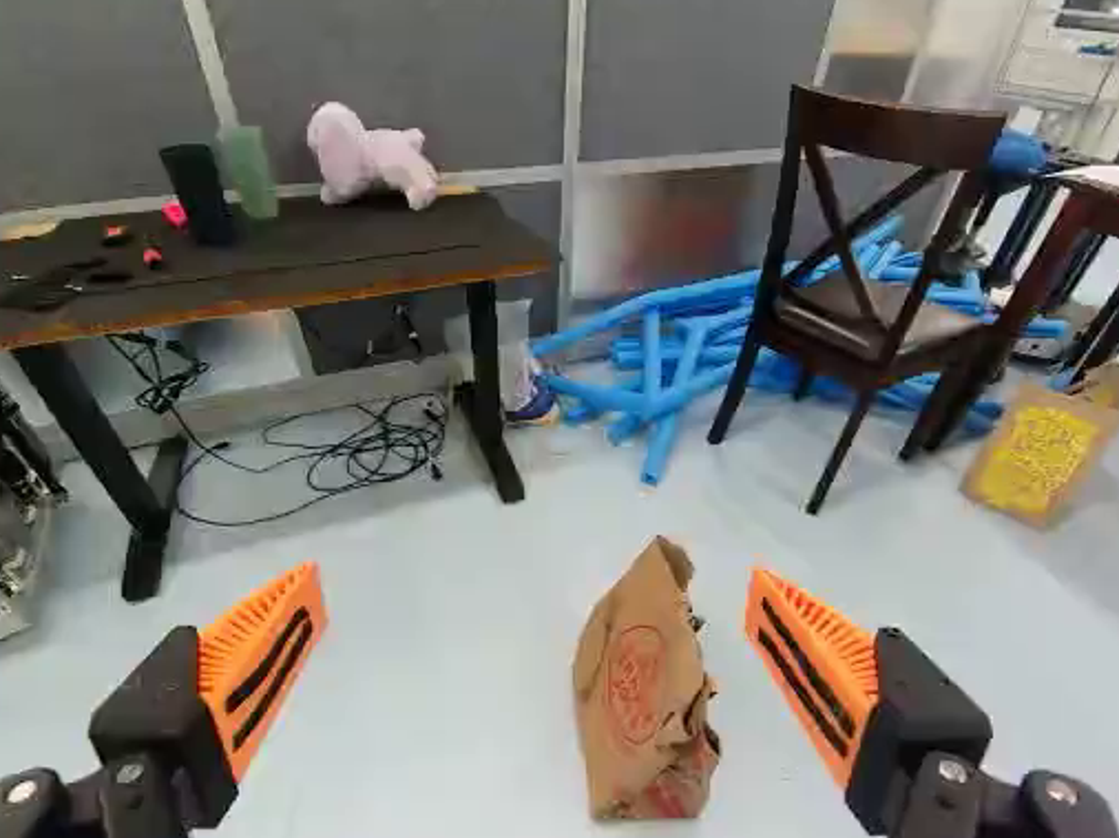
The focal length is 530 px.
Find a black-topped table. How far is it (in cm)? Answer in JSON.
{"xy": [328, 281], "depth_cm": 93.1}
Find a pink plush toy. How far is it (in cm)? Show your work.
Location: (372, 151)
Endpoints: (313, 152), (428, 158)
Size in the image = sqrt((428 - 313)^2 + (158 - 152)^2) = 115 px
True size ≈ 26.3 cm
Depth = focal length * true size / size in the image = 530 * 26.3 / 115 = 121.2 cm
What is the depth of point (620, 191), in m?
1.65
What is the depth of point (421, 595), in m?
1.20
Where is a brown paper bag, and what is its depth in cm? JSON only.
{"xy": [646, 690], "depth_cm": 84.8}
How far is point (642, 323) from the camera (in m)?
1.91
